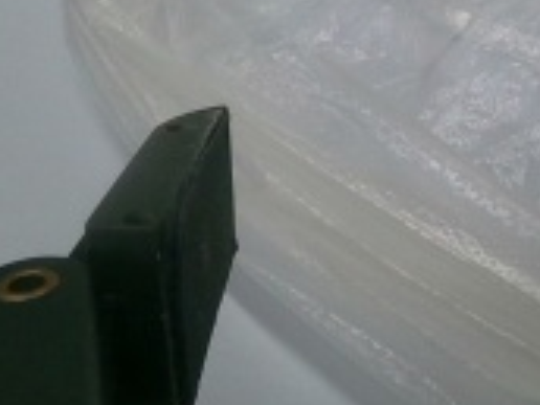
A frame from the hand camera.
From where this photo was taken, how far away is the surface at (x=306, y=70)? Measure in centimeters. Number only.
19.2
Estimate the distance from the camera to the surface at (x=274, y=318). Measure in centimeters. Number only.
16.9
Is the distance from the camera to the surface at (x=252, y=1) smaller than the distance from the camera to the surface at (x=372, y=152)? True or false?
false
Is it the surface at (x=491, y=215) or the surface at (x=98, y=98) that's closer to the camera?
surface at (x=491, y=215)
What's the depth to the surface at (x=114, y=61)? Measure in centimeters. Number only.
21.3
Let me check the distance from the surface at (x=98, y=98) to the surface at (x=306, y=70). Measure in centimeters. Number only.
6.6
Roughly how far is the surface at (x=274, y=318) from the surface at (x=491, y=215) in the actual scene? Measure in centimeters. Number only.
5.8
